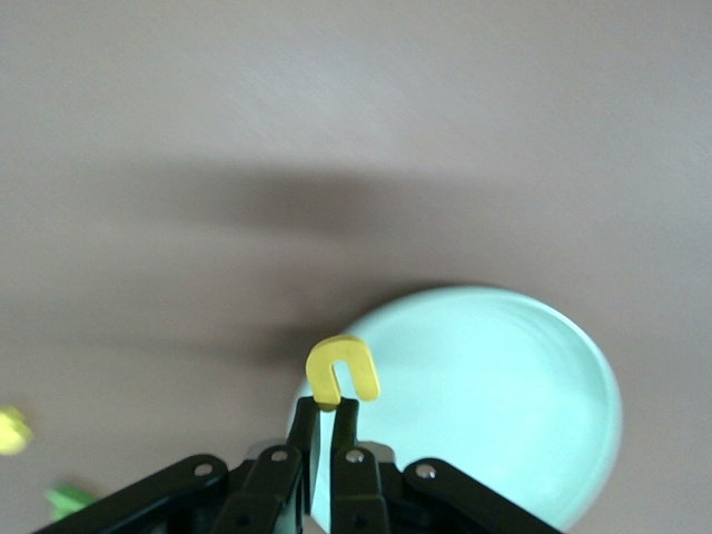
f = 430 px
Going straight from the spot at pixel (636, 286) to the green plate at (488, 389) covers 11 cm.
Between the spot at pixel (636, 286) and the spot at pixel (641, 21), the one that lies farther from the camera is the spot at pixel (636, 286).
Of the spot at pixel (290, 67) and the green plate at (488, 389), the camera is closer to the spot at pixel (290, 67).
Along the camera's viewing axis, the spot at pixel (669, 302) is 27 cm out.
Taking depth into account, the spot at pixel (290, 67) and the spot at pixel (205, 101) are 5 cm apart.
Along the camera's viewing axis, the spot at pixel (688, 421) is 30 cm out.
The range from the camera to the spot at pixel (205, 85) is 22 cm.
Measured from the camera, the spot at pixel (205, 101) is 22 cm away.
